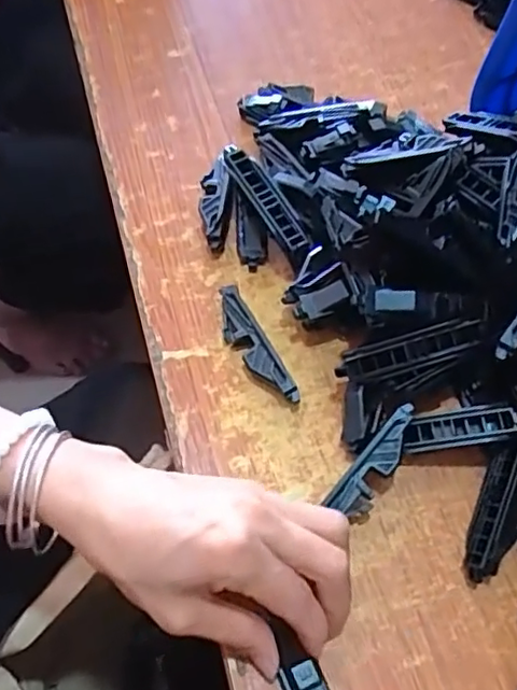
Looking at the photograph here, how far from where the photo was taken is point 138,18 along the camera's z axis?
50.0 cm

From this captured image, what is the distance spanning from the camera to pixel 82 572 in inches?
18.69

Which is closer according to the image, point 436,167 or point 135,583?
point 135,583

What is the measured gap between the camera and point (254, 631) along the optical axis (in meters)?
0.282

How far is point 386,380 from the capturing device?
343 mm

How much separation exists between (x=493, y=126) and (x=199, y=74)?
218 millimetres

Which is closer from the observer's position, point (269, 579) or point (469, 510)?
point (269, 579)

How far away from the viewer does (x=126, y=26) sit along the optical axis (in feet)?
1.630

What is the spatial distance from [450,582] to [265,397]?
0.446 ft

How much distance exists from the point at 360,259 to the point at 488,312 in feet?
0.249

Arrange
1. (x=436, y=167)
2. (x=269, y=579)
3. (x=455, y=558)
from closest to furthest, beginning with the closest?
(x=269, y=579), (x=455, y=558), (x=436, y=167)

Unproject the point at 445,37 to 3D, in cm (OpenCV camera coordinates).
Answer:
(15.0, -24.8, 51.3)

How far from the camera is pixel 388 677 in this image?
11.87 inches

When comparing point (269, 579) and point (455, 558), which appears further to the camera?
point (455, 558)

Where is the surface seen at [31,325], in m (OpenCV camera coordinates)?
(-0.334, -0.028, 0.937)

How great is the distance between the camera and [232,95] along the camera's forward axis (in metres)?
0.471

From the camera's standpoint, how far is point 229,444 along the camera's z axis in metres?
0.349

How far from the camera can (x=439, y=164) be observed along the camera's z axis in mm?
361

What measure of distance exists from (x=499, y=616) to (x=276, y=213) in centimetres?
25.0

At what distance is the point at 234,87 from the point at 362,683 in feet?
1.302

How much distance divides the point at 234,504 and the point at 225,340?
0.419 feet

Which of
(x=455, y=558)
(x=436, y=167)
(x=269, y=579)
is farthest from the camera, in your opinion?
(x=436, y=167)

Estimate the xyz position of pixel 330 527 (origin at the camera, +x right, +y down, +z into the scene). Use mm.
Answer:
(32, 83, 288)
